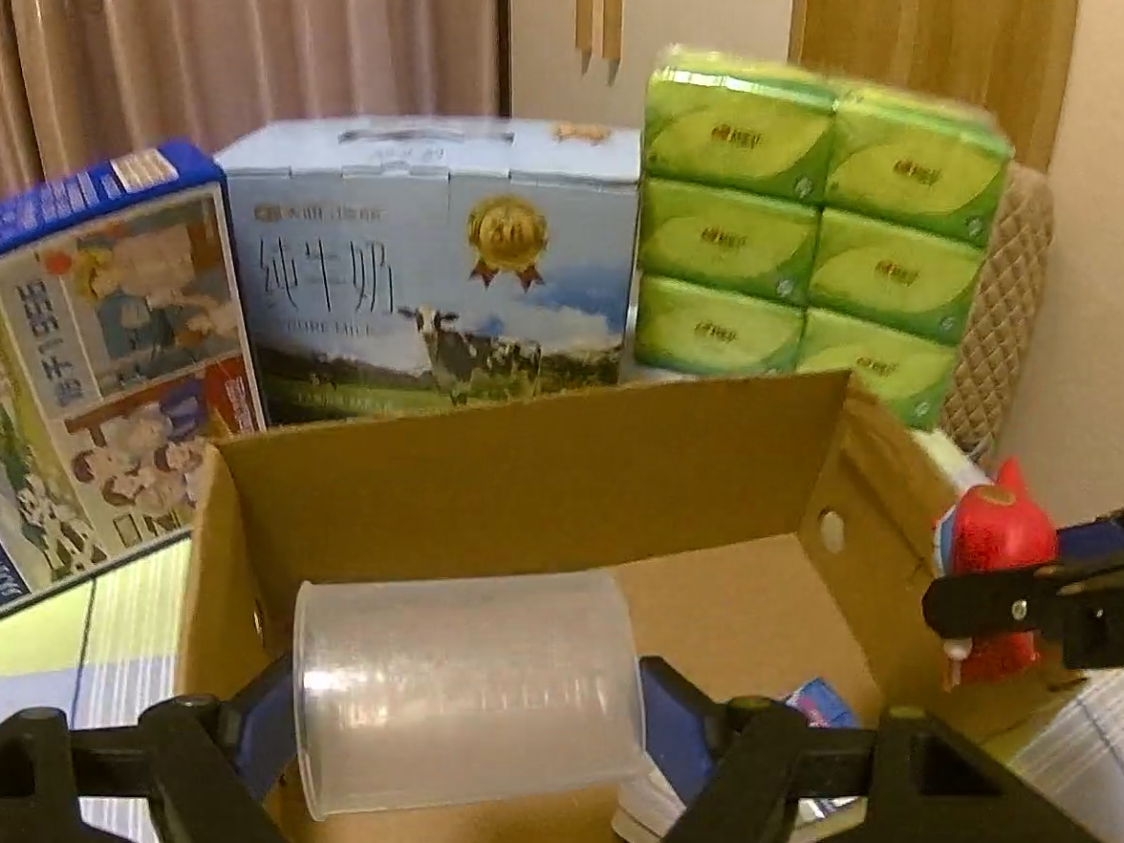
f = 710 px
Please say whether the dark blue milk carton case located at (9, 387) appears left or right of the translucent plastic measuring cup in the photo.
left
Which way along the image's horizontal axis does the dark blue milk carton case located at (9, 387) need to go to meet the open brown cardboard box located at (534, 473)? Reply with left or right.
right
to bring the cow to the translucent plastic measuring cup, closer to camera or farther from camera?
closer
